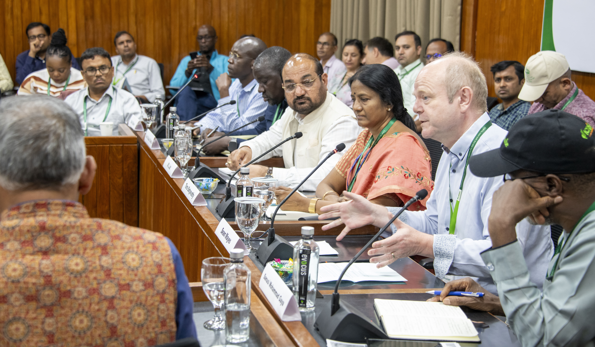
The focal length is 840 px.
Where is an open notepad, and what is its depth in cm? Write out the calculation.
Position in the image: (425, 320)
Endpoints: (376, 309), (476, 330)
Size in the image = √((476 − 376)² + (330 − 309)²) = 102 px
True size ≈ 23.3 cm
Depth = focal length × true size ÷ size in the image = 840 × 23.3 ÷ 102 = 191.9 cm
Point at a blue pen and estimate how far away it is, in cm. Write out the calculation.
Position in the image: (457, 293)
Endpoints: (426, 292), (482, 294)
Size in the image = √((482 − 426)² + (294 − 292)²) = 56 px
True size ≈ 13.7 cm
Depth = focal length × true size ÷ size in the image = 840 × 13.7 ÷ 56 = 205.5 cm
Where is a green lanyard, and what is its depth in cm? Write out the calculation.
Position in the image: (462, 179)
Endpoints: (449, 233), (487, 121)
Size in the image = √((487 − 449)² + (233 − 121)²) = 118 px
True size ≈ 35.8 cm
Depth = focal length × true size ÷ size in the image = 840 × 35.8 ÷ 118 = 254.8 cm
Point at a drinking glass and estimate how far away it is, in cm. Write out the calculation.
Position in the image: (214, 288)
Endpoints: (213, 256), (215, 330)
Size in the image = √((215 − 213)² + (330 − 256)²) = 74 px
True size ≈ 16.7 cm
Depth = focal length × true size ÷ size in the image = 840 × 16.7 ÷ 74 = 189.6 cm
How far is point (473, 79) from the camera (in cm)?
255.3
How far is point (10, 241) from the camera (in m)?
1.514
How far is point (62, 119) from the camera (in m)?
1.556
